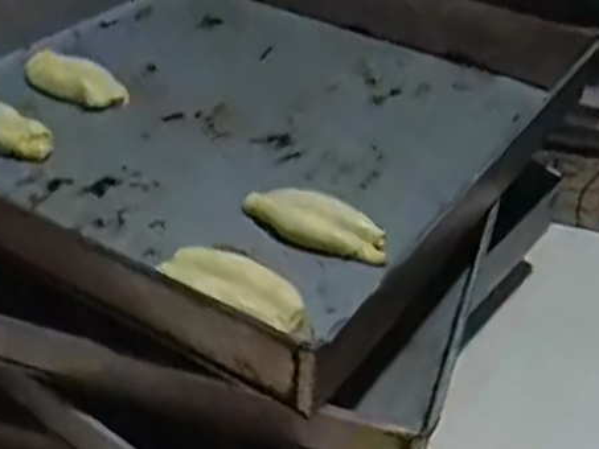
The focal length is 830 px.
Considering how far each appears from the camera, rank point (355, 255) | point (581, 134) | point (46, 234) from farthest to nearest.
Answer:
point (581, 134)
point (355, 255)
point (46, 234)

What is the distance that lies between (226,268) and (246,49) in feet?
1.152

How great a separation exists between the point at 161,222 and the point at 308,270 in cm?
11.0

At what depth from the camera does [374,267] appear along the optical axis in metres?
0.535

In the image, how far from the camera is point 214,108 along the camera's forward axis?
27.37 inches

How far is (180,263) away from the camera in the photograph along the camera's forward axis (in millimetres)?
520

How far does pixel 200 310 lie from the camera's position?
433mm

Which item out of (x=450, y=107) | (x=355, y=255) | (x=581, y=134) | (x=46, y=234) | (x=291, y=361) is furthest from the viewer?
(x=581, y=134)

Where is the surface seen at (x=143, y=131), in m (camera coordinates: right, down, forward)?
(-0.125, -0.074, 0.666)

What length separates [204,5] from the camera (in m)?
0.862

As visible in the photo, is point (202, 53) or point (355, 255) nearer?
point (355, 255)

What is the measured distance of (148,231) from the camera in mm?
566

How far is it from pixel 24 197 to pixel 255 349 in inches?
10.17

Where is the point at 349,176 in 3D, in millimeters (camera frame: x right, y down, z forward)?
(37, -36, 615)

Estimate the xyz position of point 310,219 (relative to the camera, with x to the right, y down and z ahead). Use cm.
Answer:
(0.7, -0.3, 55.2)

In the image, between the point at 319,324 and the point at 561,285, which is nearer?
the point at 319,324

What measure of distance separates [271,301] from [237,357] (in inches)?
2.42

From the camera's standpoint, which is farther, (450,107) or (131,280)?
(450,107)

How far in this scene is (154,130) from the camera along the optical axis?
66.7 cm

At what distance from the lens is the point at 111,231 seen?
564mm

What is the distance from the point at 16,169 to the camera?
615mm

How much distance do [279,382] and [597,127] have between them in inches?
86.53

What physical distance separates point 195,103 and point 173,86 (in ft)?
0.130
